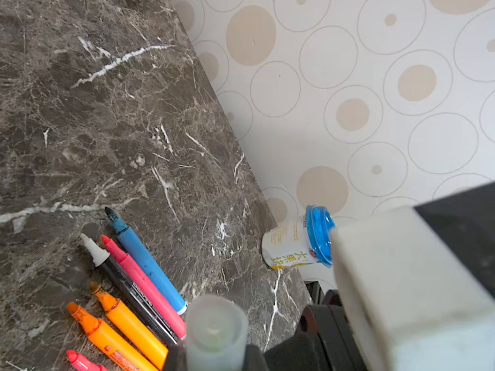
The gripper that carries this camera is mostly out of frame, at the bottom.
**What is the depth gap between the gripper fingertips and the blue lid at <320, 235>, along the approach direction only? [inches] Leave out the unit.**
13

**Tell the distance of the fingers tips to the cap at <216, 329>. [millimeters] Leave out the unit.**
28

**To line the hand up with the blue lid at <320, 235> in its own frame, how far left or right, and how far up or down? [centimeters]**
right 17 and down 20

